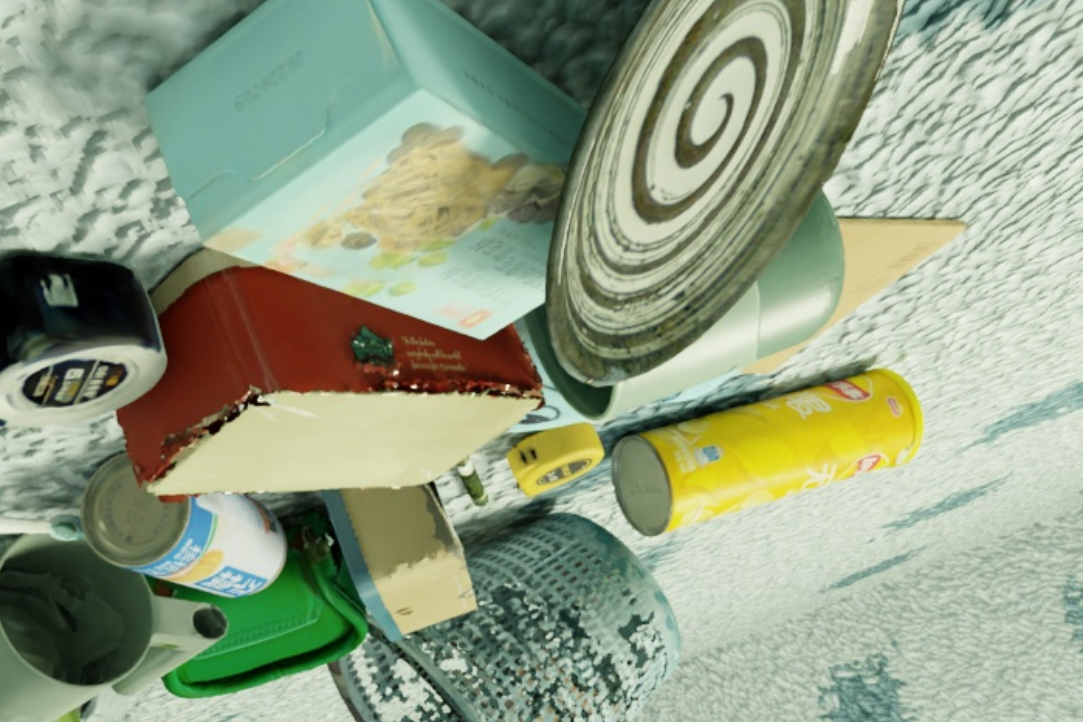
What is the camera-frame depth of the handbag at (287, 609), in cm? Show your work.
Edge pixels: (163, 681), (359, 600)
True span across the view ≈ 12.3 cm
Apparent span = √((359 − 163)² + (681 − 600)²) = 212 px
Focal length ≈ 1420 px
Distance from the camera = focal length × true span / apparent span = 1420 × 12.3 / 212 = 82.4 cm
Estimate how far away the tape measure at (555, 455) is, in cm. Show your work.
Edge pixels: (512, 474), (600, 438)
True span across the view ≈ 5.6 cm
Apparent span = √((600 − 512)² + (474 − 438)²) = 95 px
Distance from the camera = focal length × true span / apparent span = 1420 × 5.6 / 95 = 83.7 cm
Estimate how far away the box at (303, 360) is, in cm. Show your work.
Edge pixels: (151, 300), (542, 398)
True span across the view ≈ 15.7 cm
Apparent span = √((542 − 151)² + (398 − 300)²) = 403 px
Distance from the camera = focal length × true span / apparent span = 1420 × 15.7 / 403 = 55.3 cm
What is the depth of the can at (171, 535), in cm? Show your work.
Edge pixels: (82, 497), (285, 565)
True span across the view ≈ 10.3 cm
Apparent span = √((285 − 82)² + (565 − 497)²) = 214 px
Distance from the camera = focal length × true span / apparent span = 1420 × 10.3 / 214 = 68.3 cm
